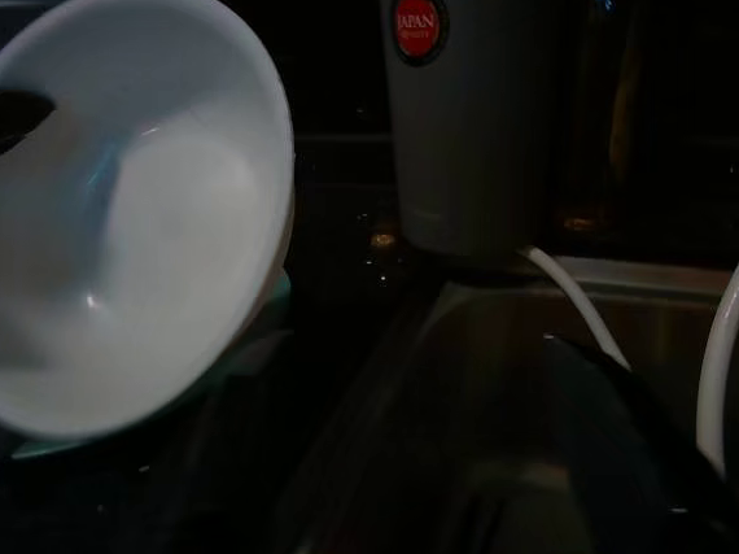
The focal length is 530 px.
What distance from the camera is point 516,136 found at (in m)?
0.349

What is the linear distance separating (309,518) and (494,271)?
0.244 meters

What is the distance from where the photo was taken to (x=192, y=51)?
228 mm

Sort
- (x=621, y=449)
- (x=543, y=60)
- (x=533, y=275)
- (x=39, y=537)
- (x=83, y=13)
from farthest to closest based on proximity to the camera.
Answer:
(x=533, y=275) > (x=543, y=60) > (x=83, y=13) > (x=39, y=537) > (x=621, y=449)

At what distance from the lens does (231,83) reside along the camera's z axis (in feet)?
0.741

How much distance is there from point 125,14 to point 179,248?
0.105m

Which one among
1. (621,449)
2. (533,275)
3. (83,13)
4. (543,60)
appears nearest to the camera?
(621,449)

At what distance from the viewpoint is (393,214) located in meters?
0.483

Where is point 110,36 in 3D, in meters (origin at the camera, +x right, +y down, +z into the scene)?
(-0.117, -0.108, 0.234)

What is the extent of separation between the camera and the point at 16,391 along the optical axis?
22.0 centimetres

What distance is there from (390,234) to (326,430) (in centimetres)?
22.1

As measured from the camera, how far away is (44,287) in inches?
9.89

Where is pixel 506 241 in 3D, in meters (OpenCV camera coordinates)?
(0.104, -0.027, 0.394)

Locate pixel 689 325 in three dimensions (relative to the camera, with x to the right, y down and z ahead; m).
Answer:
(0.231, 0.035, 0.370)

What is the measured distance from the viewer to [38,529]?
0.194m

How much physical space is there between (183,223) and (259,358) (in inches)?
6.92

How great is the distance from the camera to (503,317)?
0.406 metres

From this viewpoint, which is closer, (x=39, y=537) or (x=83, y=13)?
(x=39, y=537)

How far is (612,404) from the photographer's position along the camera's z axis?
3.17 inches

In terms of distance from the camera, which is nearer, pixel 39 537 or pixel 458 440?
pixel 39 537

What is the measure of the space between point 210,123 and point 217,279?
2.89 inches

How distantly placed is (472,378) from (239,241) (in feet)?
0.783

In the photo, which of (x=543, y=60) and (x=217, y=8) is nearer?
(x=217, y=8)
